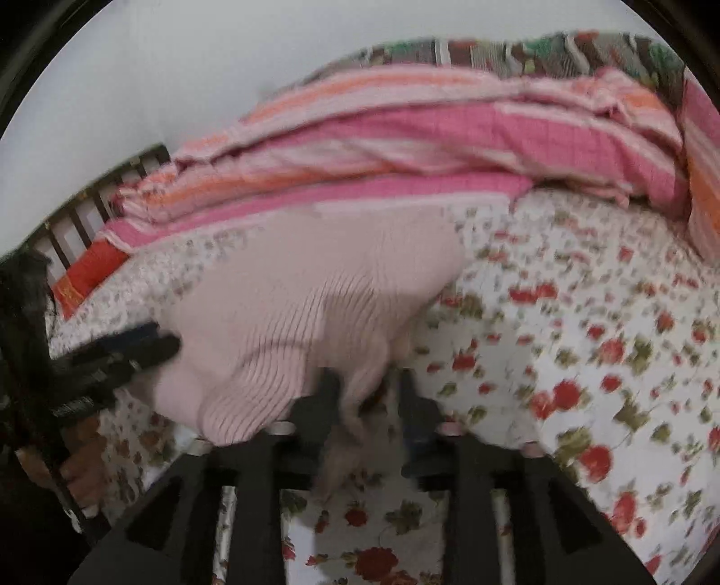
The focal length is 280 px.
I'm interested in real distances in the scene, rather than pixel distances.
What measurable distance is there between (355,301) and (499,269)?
0.470ft

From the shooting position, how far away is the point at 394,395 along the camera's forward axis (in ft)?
0.469

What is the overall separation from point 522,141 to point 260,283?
1.197 ft

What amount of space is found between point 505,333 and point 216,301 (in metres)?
0.196

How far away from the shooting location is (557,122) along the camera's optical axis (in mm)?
245

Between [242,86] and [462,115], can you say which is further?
[242,86]

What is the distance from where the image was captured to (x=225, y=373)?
0.427 feet

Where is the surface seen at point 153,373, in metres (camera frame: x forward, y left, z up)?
(0.145, 0.146, -0.046)

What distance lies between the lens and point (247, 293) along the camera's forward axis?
0.175 metres

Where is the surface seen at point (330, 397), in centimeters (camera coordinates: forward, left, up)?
(9.5, 1.2, -3.2)

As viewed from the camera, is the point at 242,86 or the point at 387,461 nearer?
the point at 387,461

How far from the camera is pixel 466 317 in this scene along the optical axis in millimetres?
178

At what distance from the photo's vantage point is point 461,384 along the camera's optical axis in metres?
0.136

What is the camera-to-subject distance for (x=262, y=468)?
0.060 metres

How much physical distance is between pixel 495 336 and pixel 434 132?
310mm

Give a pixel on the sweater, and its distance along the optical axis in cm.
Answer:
(306, 297), 15.0 cm

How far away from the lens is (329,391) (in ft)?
0.319

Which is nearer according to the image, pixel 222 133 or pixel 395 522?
pixel 395 522
